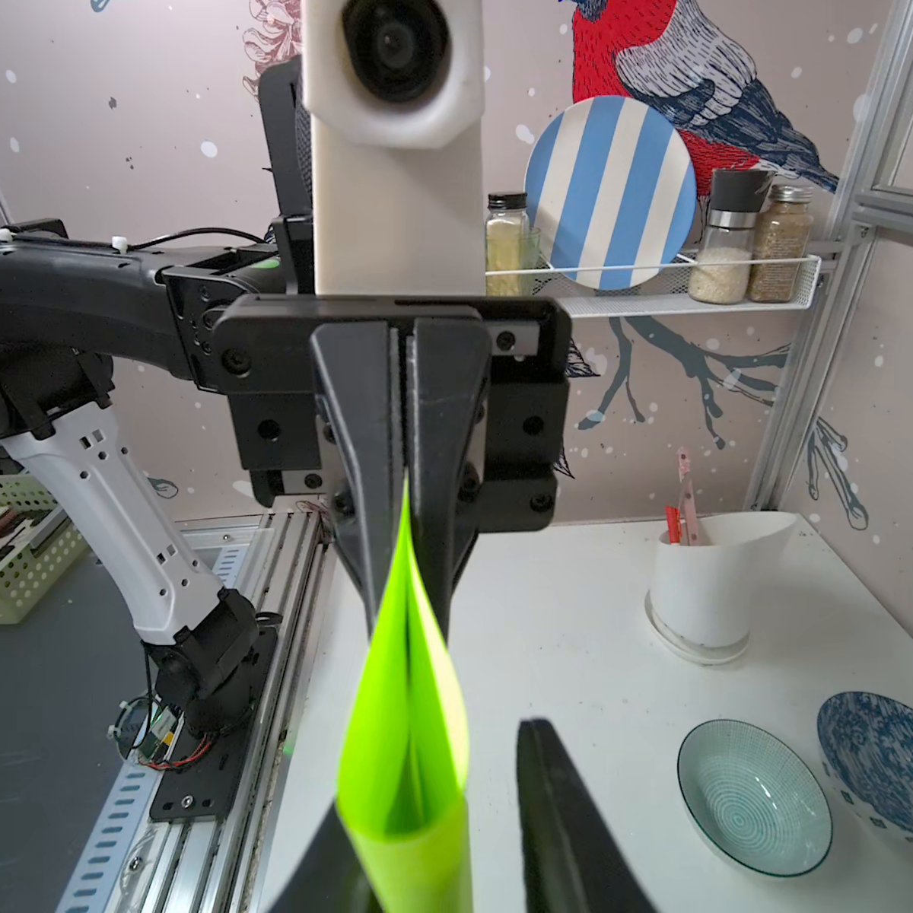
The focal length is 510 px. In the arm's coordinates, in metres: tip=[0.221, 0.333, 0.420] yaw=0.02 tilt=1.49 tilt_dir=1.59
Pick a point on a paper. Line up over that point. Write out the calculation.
Paper: at (407, 743)
Where the gripper would land: below the picture
Error right in the picture: about -0.007 m
Error up in the picture: about -0.016 m, after correcting for the viewing angle (in raw pixels, the point is above the landing spot)
Picture right, in the arm's axes = (cos(yaw), sin(yaw)) = (cos(0.02), sin(0.02)) = (1.000, 0.020)
Picture up, in the arm's axes = (-sin(yaw), cos(yaw)) = (-0.020, 1.000)
Move = error right * picture right + error up * picture up = -0.007 * (1.000, 0.020) + (-0.016) * (-0.020, 1.000) = (-0.007, -0.016) m
New position = tip + move = (0.221, 0.333) + (-0.007, -0.016) = (0.214, 0.317) m
Distance to move = sqrt((-0.007)^2 + (-0.016)^2) = 0.017 m
Lined up to begin with (within 0.02 m)? 0.017 < 0.02, so yes
